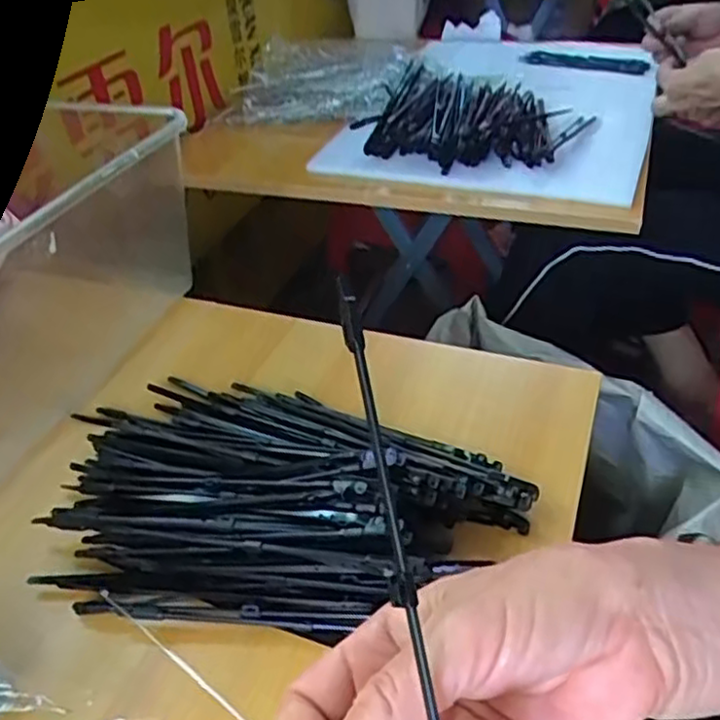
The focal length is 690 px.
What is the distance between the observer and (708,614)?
0.220 m

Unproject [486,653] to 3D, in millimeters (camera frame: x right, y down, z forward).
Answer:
(36, 84, 197)

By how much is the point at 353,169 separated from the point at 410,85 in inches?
6.70

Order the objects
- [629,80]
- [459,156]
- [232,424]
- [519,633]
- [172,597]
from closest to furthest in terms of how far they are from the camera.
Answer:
[519,633], [172,597], [232,424], [459,156], [629,80]

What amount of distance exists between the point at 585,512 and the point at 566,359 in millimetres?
187

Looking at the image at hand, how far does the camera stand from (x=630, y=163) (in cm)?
76.9

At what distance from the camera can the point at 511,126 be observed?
2.599 feet

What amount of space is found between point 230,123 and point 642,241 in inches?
22.27

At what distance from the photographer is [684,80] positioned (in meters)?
0.713

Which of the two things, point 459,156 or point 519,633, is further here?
point 459,156

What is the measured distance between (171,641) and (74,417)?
7.28 inches

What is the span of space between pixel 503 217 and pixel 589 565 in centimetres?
56.2

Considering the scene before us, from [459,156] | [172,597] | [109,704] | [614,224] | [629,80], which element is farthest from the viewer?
[629,80]

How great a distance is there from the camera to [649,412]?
2.097 feet

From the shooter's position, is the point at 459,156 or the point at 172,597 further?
the point at 459,156

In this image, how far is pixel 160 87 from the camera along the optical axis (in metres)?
0.857

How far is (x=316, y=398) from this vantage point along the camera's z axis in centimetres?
45.8

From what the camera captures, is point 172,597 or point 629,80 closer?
point 172,597

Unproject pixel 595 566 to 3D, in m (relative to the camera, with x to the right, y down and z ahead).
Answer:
(0.073, 0.064, 0.214)

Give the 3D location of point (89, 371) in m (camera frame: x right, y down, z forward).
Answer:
(-0.192, 0.008, 0.489)

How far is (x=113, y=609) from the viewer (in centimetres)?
33.9

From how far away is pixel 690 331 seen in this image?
102.2 centimetres

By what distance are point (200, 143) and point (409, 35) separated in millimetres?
470
